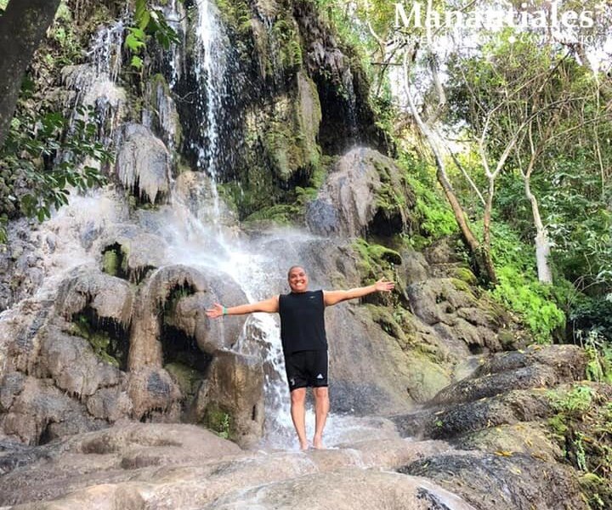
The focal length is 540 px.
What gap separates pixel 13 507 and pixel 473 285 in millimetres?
12499

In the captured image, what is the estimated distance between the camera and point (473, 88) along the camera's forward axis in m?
19.5

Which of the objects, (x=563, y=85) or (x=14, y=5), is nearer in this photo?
(x=14, y=5)

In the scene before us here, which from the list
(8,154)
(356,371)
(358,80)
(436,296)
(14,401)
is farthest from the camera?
(358,80)

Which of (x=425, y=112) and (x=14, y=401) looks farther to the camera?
(x=425, y=112)

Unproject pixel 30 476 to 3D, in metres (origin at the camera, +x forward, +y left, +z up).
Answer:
(4.61, 2.37, -1.90)

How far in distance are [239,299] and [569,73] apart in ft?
53.7

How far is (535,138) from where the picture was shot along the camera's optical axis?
19.6 meters

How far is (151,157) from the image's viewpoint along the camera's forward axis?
12.1 metres

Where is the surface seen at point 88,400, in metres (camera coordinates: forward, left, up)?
(7.05, 2.85, -1.91)

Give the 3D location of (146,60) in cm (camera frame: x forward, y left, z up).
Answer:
(1462, 433, 528)

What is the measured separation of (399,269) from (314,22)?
29.2 ft

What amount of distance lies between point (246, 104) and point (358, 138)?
3.75 m

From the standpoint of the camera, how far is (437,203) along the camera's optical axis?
705 inches

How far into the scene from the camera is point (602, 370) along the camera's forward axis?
7.29 meters

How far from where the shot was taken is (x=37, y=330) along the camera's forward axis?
25.1ft

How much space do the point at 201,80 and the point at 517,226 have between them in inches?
465

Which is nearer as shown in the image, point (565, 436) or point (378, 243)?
point (565, 436)

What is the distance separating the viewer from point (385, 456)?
15.4ft

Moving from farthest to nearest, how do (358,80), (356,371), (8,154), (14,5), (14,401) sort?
(358,80) > (356,371) > (14,401) > (8,154) > (14,5)

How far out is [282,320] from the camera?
15.6 ft

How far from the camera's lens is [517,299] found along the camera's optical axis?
1387 centimetres

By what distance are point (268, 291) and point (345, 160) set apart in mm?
5976
